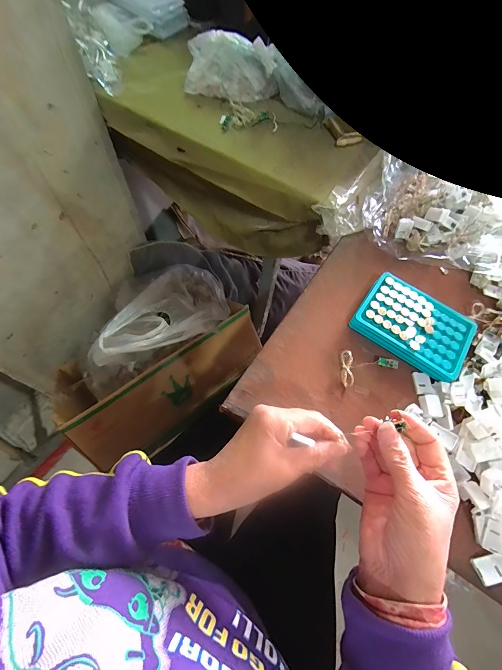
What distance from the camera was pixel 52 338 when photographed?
2.285 ft

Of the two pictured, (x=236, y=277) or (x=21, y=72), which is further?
(x=236, y=277)

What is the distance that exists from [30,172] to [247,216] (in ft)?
1.189

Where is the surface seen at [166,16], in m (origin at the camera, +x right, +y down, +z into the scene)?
(-0.175, -0.665, 0.616)

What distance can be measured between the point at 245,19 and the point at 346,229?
501 mm

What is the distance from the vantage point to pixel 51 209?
21.38 inches

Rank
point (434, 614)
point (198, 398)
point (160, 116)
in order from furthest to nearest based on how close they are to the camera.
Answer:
point (198, 398), point (160, 116), point (434, 614)

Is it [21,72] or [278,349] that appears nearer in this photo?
[278,349]

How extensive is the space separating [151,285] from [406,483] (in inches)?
21.66

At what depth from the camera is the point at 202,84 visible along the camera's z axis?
1.771 ft

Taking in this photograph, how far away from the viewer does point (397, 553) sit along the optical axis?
0.693ft

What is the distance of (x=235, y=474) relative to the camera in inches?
9.12

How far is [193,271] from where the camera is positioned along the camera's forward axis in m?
0.769

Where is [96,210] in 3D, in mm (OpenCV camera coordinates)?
(-334, -269, 640)

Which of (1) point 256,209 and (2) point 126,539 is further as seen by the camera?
(1) point 256,209

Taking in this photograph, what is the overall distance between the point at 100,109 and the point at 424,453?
712 mm

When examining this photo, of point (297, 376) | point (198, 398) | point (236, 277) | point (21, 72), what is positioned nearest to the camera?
point (297, 376)

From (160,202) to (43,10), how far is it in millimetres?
680

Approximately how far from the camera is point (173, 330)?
50.0 centimetres

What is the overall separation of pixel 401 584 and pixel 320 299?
29.5 cm

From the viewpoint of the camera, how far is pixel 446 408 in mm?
328

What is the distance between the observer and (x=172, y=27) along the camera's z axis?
62.7cm

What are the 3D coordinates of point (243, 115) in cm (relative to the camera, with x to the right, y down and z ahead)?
(-1.3, -37.8, 50.9)
